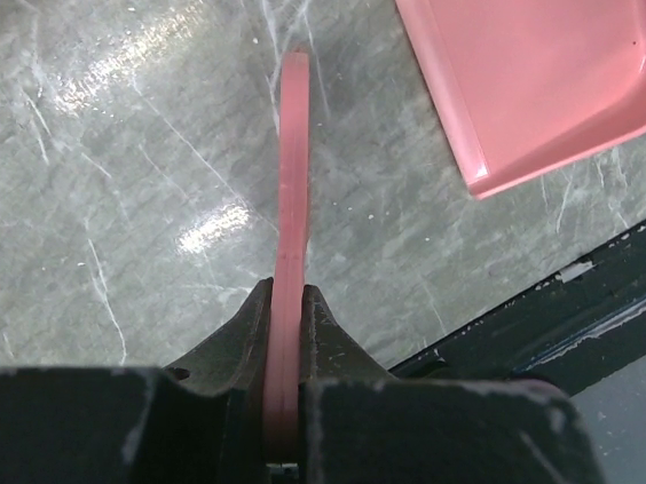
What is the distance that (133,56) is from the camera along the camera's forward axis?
23.4 centimetres

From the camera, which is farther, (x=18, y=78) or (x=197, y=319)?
(x=197, y=319)

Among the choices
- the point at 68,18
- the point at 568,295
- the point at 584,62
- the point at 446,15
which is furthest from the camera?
the point at 568,295

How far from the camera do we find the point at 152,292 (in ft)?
0.94

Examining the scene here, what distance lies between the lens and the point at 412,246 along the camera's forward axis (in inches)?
12.09

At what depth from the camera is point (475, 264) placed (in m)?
0.32

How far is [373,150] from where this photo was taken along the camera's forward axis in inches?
10.90

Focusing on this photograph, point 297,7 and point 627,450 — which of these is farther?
point 627,450

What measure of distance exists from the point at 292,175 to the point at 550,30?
21.1cm

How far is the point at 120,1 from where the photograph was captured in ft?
0.73

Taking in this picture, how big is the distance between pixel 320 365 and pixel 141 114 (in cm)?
21.4

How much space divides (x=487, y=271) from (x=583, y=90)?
0.435 feet

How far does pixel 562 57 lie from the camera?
27.5 centimetres

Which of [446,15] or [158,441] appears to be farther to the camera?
[446,15]

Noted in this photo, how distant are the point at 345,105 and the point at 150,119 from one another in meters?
0.11

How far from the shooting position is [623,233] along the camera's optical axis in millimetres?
334

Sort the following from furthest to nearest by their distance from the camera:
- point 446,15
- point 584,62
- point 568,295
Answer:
point 568,295 → point 584,62 → point 446,15

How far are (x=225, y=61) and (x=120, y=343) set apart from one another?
194 millimetres

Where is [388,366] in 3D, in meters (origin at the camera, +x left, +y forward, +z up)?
(-0.050, 0.343, -0.095)

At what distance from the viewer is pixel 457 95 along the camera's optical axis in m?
0.27

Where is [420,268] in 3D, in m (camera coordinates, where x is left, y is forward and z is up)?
(-0.068, 0.315, -0.018)

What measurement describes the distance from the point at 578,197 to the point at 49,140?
33.9cm

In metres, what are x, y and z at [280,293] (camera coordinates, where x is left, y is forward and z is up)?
(0.012, 0.122, -0.014)
